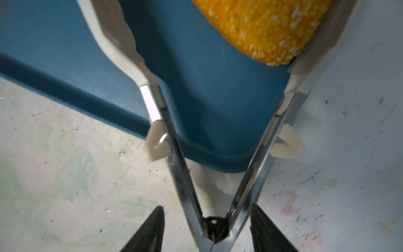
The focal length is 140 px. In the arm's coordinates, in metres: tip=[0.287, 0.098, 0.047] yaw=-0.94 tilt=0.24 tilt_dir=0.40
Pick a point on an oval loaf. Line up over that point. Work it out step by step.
Oval loaf: pixel (261, 28)
Going straight down, the gripper lands at: (203, 213)
Error right in the image ≈ 0.030 m
Error up in the image ≈ 0.102 m
Image right, in the arm's axes = (cos(yaw), sin(yaw)) = (cos(-0.94), sin(-0.94)) = (0.590, -0.808)
Image up, in the arm's axes = (-sin(yaw), cos(yaw)) = (0.808, 0.590)
Move = error right · image right + error up · image up = 0.030 · (0.590, -0.808) + 0.102 · (0.808, 0.590) = (0.100, 0.036) m
New position = tip + move = (0.287, 0.098) + (0.100, 0.036) = (0.387, 0.134) m
Distance to move = √(0.100² + 0.036²) = 0.106 m
Lined up before moving (within 0.02 m)? 0.106 ≥ 0.02, so no
